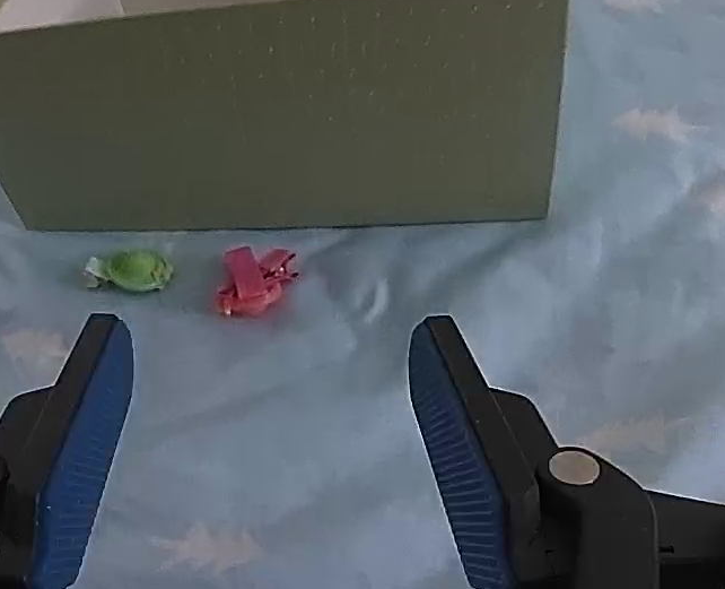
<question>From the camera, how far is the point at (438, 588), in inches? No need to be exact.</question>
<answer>About 7 in</answer>
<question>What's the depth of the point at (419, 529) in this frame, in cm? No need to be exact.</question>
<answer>About 20 cm</answer>
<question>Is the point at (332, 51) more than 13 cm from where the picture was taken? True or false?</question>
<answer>True</answer>
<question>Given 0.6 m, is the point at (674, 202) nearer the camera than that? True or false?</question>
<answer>True</answer>
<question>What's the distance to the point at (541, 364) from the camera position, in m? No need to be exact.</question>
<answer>About 0.23 m</answer>
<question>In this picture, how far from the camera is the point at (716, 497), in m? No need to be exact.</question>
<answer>About 0.19 m</answer>
